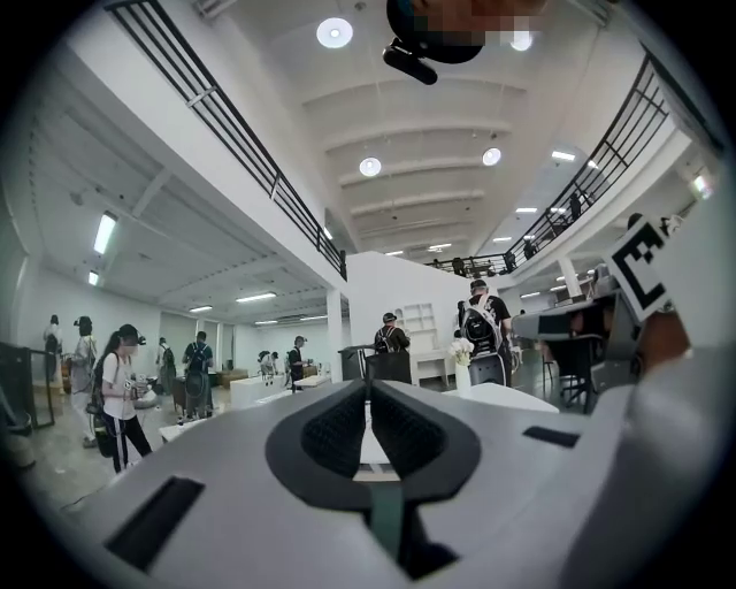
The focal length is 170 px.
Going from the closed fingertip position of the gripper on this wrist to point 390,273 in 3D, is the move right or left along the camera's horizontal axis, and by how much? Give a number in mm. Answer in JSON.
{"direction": "right", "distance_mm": 643}

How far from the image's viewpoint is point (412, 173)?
17.650 feet

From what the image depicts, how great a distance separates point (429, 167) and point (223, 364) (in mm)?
10809

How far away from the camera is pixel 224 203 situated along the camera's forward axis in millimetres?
1262

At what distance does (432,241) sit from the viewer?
370.80 inches

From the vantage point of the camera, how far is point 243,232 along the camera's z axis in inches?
80.88

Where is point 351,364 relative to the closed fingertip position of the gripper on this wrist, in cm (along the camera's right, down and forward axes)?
(-30.1, 125.1, 293.8)

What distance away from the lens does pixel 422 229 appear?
8.379 m

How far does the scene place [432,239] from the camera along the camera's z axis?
930.6 centimetres

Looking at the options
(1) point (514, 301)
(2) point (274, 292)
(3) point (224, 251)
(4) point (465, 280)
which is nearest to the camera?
(3) point (224, 251)

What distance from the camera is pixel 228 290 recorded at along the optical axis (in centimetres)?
384.0

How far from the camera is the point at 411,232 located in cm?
866.6

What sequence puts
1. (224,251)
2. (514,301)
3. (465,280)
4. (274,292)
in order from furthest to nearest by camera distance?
(514,301)
(465,280)
(274,292)
(224,251)

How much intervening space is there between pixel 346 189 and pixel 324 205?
1770 millimetres

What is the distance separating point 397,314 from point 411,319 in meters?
0.371

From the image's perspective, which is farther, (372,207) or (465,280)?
(372,207)

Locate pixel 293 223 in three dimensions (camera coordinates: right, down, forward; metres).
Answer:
(-1.164, -1.106, 2.525)

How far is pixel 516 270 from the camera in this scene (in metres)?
5.388

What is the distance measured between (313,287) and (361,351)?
2.349 metres

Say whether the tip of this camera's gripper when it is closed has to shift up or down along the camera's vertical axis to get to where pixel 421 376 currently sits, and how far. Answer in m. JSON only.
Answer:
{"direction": "down", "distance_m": 2.068}

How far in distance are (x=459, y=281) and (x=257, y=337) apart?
313.35 inches

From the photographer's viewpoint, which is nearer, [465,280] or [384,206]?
[465,280]

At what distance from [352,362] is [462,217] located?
8.427m

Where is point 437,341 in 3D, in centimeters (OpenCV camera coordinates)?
(173.6, 118.3, 403.2)

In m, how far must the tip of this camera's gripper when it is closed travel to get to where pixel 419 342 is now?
4.367

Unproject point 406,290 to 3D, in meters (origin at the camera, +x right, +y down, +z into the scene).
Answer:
(1.050, -0.077, 4.569)
